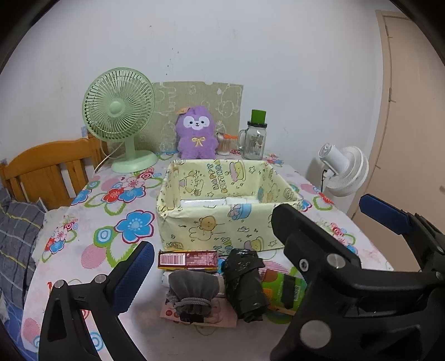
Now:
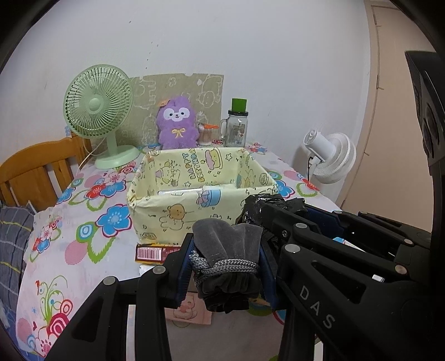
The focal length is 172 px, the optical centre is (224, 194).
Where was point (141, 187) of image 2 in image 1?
[168, 196]
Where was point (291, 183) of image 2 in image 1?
[308, 197]
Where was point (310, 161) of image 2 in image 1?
[324, 174]
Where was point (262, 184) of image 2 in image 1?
[287, 199]
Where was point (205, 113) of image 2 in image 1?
[224, 122]
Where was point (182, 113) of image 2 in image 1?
[202, 122]
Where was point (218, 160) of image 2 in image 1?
[242, 172]
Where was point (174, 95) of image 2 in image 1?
[194, 103]
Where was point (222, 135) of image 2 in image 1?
[240, 146]
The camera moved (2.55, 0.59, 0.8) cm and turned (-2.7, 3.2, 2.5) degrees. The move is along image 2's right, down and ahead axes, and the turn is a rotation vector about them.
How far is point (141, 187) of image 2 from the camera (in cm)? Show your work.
Match in image 1: (168, 196)
Lens distortion: too large to triangulate
Depth by eye ~ 22.4 cm
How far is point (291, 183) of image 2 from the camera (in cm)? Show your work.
Match in image 1: (308, 197)
Lens distortion: too large to triangulate
Depth by eye ~ 42.9 cm
